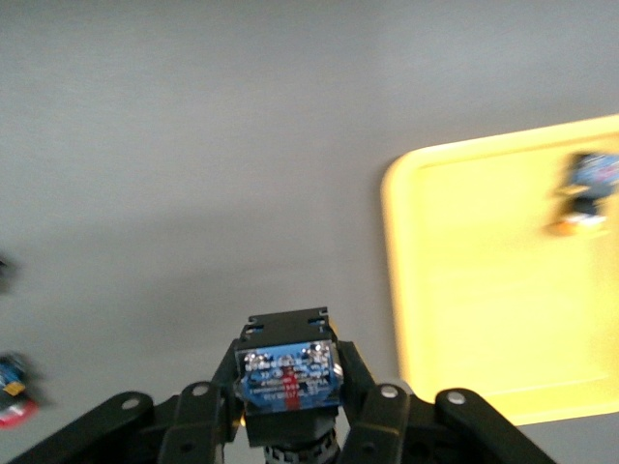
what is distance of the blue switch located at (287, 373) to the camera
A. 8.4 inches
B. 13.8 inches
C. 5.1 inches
C
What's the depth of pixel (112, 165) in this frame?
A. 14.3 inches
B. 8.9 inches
A
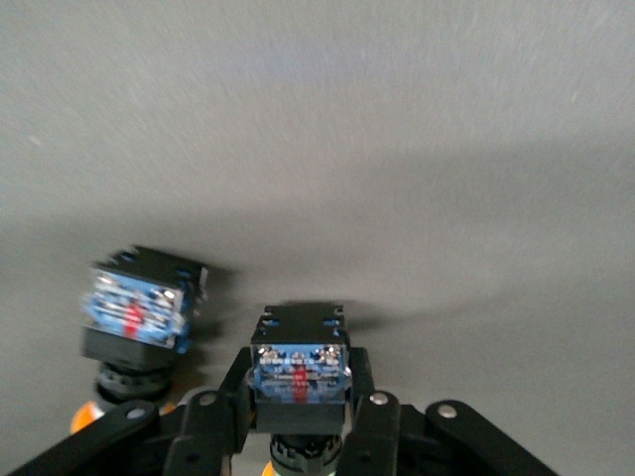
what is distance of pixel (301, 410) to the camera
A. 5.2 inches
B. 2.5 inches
A
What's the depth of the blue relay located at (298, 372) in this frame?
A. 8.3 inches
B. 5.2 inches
B
